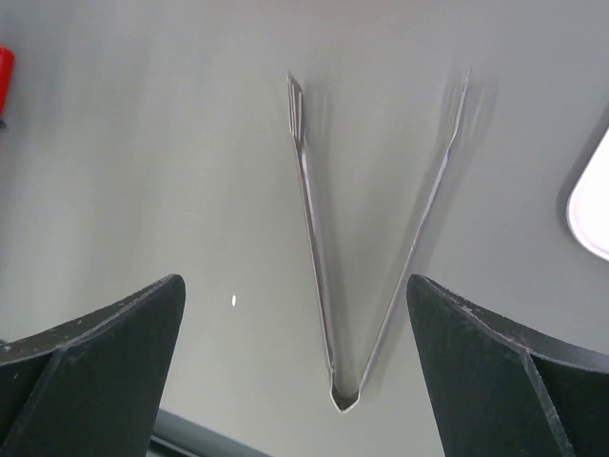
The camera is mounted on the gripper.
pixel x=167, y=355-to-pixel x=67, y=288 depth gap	25.4 centimetres
